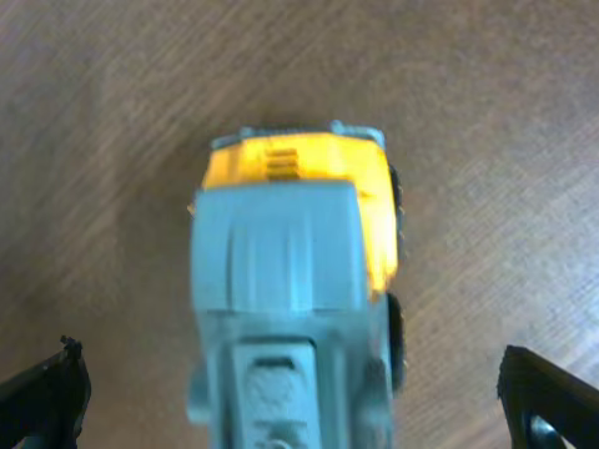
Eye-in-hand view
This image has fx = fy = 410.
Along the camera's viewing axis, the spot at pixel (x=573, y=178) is 14 cm out.
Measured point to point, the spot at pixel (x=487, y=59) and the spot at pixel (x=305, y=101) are 7 cm apart.
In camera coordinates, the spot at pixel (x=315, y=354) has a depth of 9 cm.
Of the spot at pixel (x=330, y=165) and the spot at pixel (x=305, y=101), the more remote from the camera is the spot at pixel (x=305, y=101).
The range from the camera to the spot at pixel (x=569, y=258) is 14 cm.
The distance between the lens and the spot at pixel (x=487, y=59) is 14 cm.
